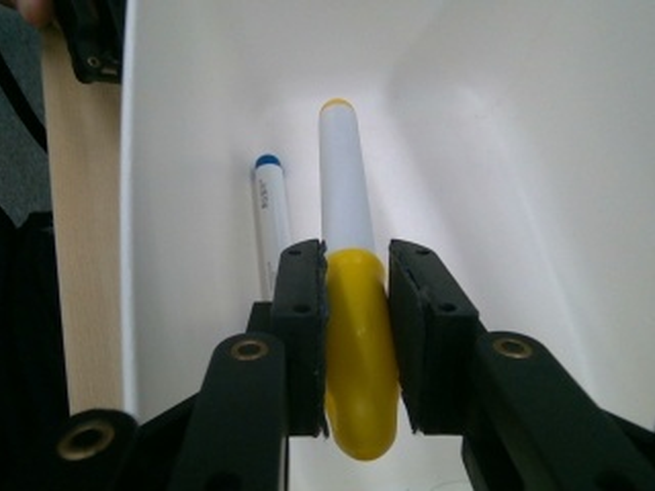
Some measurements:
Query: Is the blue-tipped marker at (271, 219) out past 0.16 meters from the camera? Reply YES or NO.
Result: YES
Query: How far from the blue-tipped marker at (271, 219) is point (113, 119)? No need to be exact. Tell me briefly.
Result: Looks like 0.13 meters.
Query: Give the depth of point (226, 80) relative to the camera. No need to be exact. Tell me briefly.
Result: About 0.22 meters.
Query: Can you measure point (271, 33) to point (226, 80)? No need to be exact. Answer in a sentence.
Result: It's about 0.03 meters.
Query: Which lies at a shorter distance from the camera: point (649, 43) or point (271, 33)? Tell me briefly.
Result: point (649, 43)
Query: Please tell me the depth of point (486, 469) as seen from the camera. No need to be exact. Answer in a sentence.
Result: Its depth is about 0.07 meters.
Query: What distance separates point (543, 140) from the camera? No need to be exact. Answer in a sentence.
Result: It's about 0.24 meters away.
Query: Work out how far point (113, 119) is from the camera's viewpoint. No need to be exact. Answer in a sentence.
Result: I'd say 0.27 meters.
